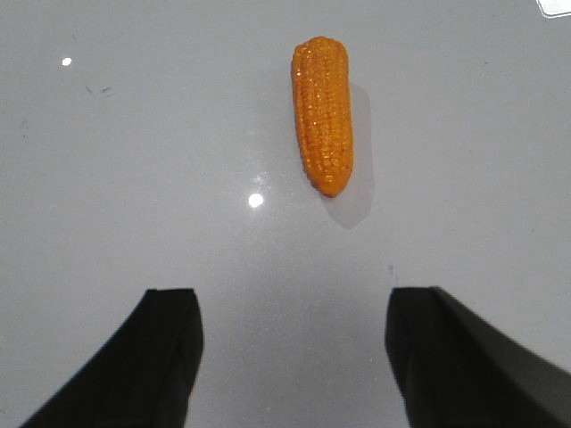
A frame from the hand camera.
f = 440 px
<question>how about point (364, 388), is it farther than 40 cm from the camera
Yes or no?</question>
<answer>No</answer>
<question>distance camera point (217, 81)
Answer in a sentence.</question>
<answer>Measured from the camera, point (217, 81) is 41.2 cm away.</answer>
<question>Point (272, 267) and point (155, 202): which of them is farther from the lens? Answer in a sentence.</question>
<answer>Ranking point (272, 267) and point (155, 202) by depth, the farther comes out as point (155, 202).</answer>
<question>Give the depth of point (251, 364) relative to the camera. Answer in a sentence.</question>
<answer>Point (251, 364) sits 28.5 cm from the camera.</answer>
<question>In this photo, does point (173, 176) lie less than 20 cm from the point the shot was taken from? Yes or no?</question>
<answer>No</answer>
